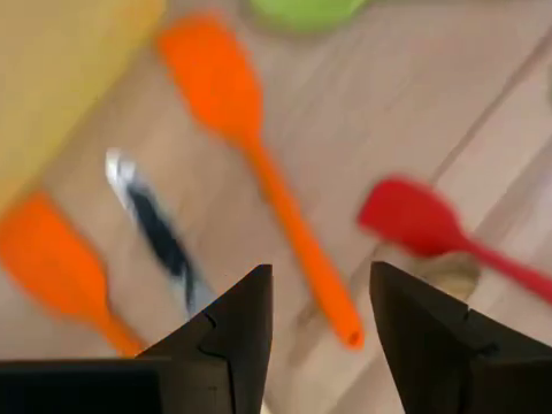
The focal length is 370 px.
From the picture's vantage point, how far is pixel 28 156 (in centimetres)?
18.3

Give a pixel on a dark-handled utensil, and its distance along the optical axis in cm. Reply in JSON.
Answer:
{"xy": [154, 230], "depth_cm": 19.8}

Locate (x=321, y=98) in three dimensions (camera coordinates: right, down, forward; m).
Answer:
(0.025, -0.059, 0.201)

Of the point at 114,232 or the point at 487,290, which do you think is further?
the point at 487,290

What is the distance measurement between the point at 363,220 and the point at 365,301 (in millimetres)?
50

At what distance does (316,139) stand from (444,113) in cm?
7.8

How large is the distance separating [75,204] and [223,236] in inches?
3.00

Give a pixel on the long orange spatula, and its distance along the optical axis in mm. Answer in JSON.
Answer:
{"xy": [247, 150], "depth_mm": 198}

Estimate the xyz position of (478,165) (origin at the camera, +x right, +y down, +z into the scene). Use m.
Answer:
(0.123, -0.025, 0.222)

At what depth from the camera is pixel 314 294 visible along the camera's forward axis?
0.710ft

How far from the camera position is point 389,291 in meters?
0.089

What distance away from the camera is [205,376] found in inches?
1.85

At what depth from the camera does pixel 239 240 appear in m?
0.206

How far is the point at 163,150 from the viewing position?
192mm

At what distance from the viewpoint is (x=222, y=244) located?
204 millimetres

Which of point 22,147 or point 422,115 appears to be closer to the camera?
point 22,147

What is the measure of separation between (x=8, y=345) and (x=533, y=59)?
1.097 ft

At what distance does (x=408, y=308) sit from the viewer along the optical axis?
79 millimetres
